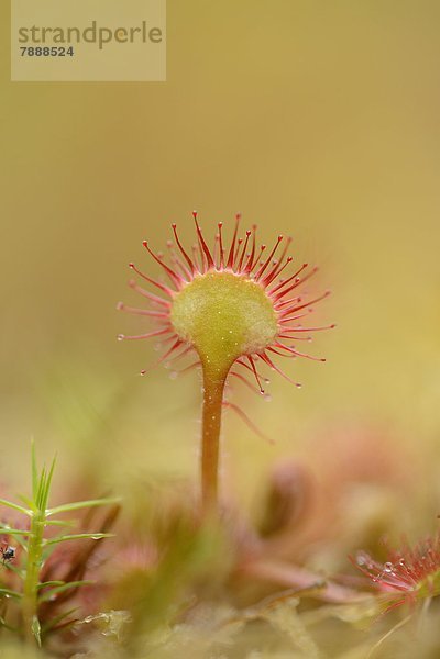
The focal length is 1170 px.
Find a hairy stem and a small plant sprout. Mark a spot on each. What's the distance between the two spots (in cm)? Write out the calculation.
Hairy stem: pixel (211, 437), depth: about 8.8 cm
Small plant sprout: pixel (226, 320), depth: about 8.5 cm
Gap across the image: about 0.9 cm
Depth gap = 8.8 - 8.5 = 0.3 cm
Straight-line distance = sqrt(gap across the image^2 + depth gap^2) = sqrt(0.9^2 + 0.3^2) = 0.9 cm
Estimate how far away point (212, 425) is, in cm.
8.8
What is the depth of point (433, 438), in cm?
11.1
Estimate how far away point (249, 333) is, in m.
0.09
